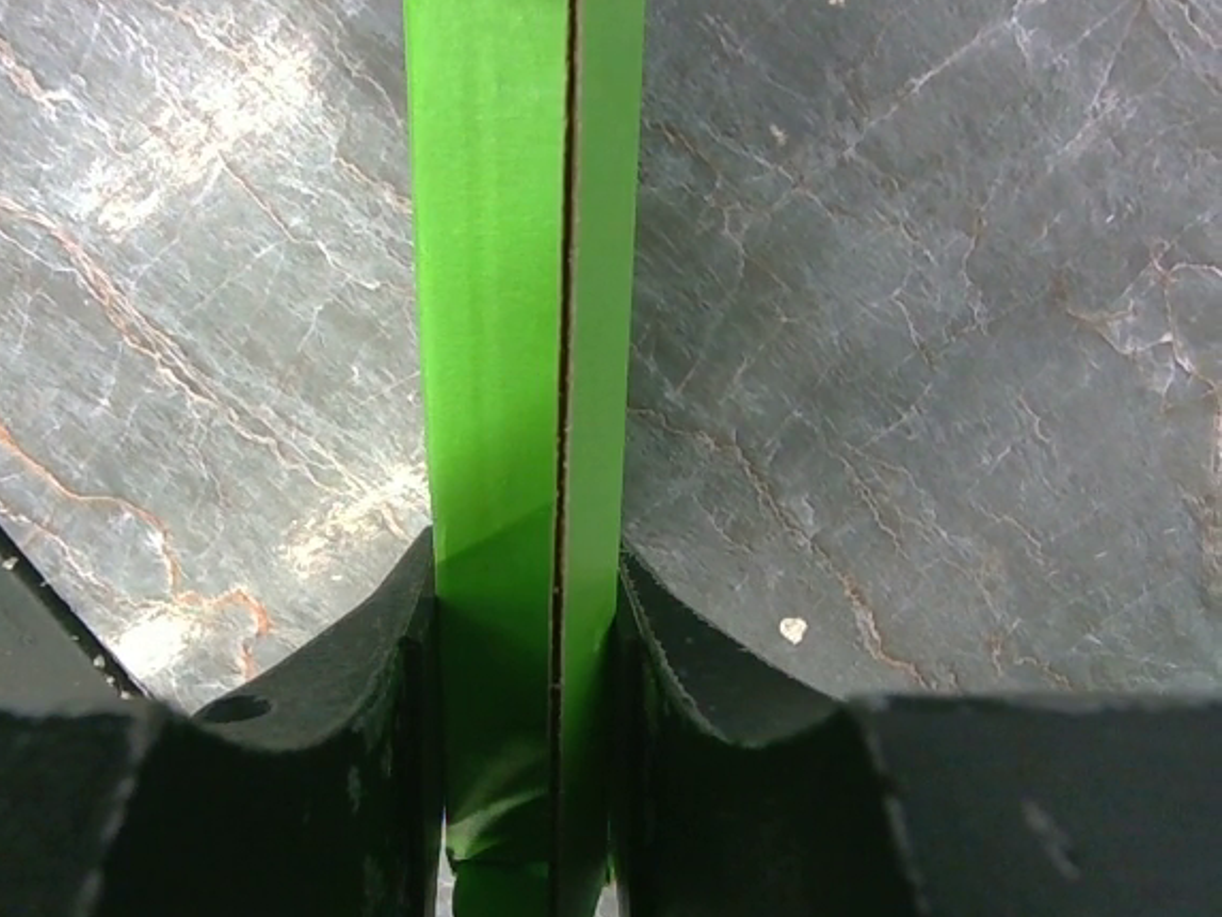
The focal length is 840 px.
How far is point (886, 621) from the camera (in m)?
0.20
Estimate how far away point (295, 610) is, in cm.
20.3
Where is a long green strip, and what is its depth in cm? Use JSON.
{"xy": [523, 199], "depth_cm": 8.8}
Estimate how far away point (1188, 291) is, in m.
0.17
